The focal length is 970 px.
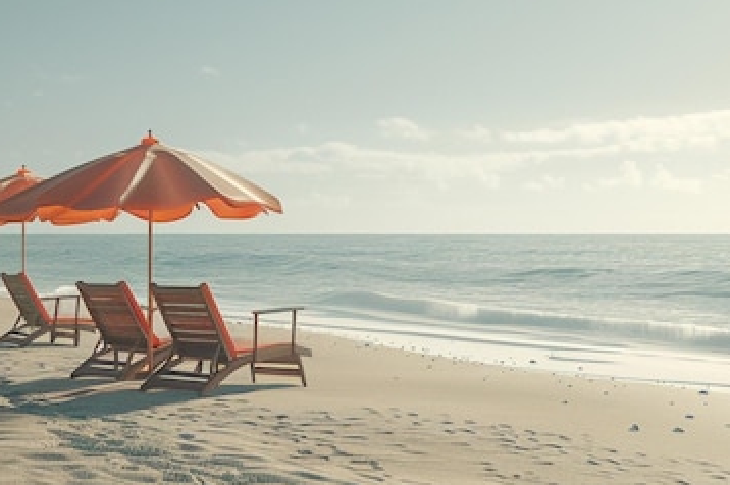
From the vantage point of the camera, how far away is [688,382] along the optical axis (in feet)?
41.4

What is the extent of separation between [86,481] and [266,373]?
4.91 metres

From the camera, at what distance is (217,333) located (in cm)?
901

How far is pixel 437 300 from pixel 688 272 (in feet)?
52.1

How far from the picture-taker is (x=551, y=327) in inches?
850

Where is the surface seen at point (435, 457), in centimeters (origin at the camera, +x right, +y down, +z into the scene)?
(46, 142, 641)

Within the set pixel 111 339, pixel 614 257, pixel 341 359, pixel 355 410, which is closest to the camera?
pixel 355 410

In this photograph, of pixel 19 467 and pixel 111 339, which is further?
pixel 111 339

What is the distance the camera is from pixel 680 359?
50.6ft

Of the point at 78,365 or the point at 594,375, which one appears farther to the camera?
the point at 594,375

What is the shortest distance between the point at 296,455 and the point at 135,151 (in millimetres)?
4069

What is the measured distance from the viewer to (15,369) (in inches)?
394

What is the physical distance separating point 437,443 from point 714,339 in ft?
44.3

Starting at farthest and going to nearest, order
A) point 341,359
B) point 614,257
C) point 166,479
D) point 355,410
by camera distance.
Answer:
1. point 614,257
2. point 341,359
3. point 355,410
4. point 166,479

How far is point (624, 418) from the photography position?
8829 mm

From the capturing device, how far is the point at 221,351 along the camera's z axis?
29.6ft

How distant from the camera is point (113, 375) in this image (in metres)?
9.51

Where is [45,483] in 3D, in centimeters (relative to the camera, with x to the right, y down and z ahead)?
(-157, 119, 487)

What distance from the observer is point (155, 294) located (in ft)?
29.5

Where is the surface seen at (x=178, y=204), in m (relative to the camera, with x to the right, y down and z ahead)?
(-1.60, -0.32, 8.43)

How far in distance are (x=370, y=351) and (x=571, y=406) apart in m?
4.95

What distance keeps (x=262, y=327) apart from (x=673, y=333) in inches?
338

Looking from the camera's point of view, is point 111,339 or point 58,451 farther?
point 111,339
